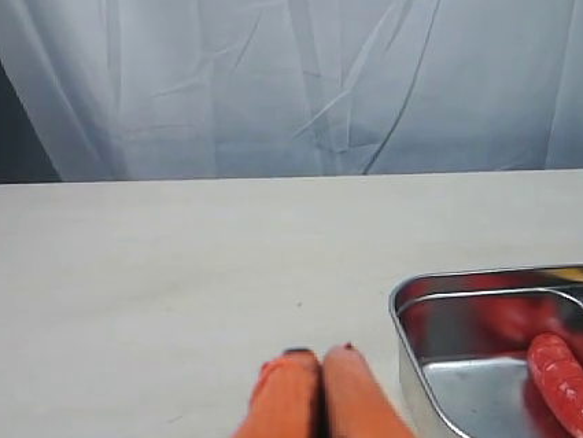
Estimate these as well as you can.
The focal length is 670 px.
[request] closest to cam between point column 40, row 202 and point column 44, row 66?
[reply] point column 40, row 202
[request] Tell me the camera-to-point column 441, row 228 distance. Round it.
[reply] ~58cm
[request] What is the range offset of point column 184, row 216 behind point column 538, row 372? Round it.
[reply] ~21cm
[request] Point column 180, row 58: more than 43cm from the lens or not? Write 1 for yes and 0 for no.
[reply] 1
